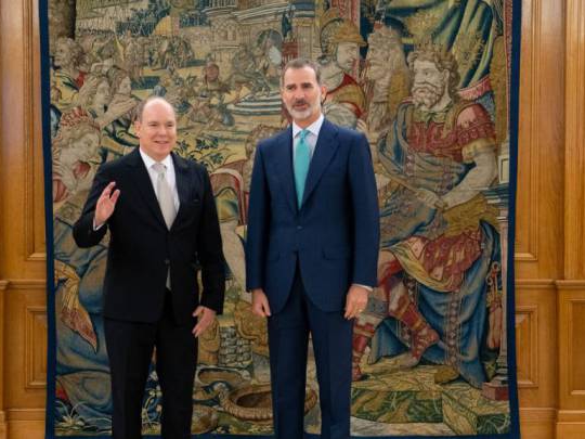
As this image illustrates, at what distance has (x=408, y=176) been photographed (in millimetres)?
3980

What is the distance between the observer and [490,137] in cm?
398

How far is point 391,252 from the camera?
3.99 m

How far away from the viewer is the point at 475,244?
3988 mm

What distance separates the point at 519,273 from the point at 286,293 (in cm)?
164

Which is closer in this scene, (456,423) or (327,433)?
(327,433)

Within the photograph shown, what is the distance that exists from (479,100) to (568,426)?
1.68 meters

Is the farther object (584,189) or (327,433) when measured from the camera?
(584,189)

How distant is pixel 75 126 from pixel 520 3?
2286 millimetres

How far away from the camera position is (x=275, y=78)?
396 centimetres

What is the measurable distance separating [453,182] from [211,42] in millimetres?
1394

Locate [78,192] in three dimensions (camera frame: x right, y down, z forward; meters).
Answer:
(-1.06, -0.13, 3.91)

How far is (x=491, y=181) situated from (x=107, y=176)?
197 centimetres

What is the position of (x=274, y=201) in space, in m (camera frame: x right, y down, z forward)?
(-0.07, -0.07, 2.95)

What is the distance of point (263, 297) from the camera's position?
2.95 meters

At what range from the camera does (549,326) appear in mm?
4032

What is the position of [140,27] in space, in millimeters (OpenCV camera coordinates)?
(-759, -956, 3932)

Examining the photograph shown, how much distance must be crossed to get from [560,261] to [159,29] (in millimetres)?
2318

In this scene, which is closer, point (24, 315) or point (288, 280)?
point (288, 280)

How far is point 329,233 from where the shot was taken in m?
2.88

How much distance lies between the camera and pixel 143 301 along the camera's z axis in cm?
288
